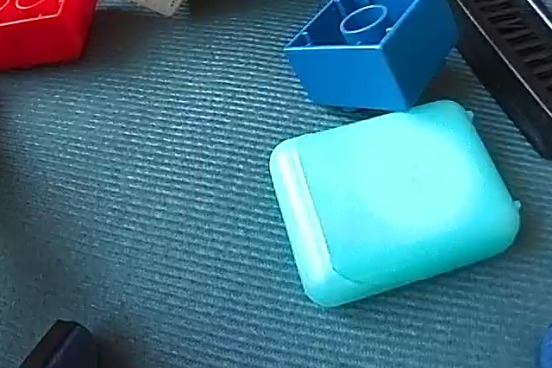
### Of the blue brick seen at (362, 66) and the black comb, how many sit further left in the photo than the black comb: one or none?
one

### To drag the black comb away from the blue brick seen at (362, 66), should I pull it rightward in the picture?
yes

